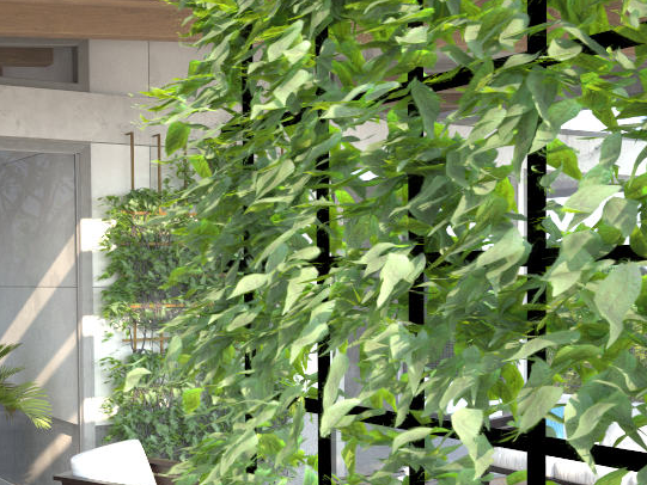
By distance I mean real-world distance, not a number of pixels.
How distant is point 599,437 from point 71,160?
626 cm

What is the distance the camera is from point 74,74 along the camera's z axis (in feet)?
23.1

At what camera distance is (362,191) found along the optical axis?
56.7 inches

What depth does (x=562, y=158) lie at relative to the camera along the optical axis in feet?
3.88

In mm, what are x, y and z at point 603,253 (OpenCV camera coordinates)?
(280, 12, 1086)

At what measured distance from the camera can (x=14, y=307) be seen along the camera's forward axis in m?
6.74

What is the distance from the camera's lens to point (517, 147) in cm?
117

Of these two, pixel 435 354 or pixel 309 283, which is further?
pixel 309 283

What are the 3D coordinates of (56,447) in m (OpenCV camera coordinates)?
(-1.77, 1.36, 6.86)

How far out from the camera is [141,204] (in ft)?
22.8

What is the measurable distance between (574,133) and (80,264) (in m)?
4.87

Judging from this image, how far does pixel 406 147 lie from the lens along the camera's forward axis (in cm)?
130

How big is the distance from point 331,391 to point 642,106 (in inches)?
19.2

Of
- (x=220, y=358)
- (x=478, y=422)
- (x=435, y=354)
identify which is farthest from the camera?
(x=220, y=358)

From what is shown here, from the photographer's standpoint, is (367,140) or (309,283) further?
(367,140)

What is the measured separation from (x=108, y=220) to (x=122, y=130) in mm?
647

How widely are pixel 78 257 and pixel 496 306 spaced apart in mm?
6063

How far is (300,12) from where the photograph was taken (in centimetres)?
144

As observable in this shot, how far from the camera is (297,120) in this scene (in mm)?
1561

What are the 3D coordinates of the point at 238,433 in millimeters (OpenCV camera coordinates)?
(-120, 271, 1487)

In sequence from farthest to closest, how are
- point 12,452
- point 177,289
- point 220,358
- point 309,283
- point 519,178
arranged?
1. point 177,289
2. point 12,452
3. point 220,358
4. point 309,283
5. point 519,178

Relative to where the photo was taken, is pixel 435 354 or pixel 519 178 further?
pixel 435 354

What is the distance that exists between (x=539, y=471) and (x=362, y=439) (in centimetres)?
27
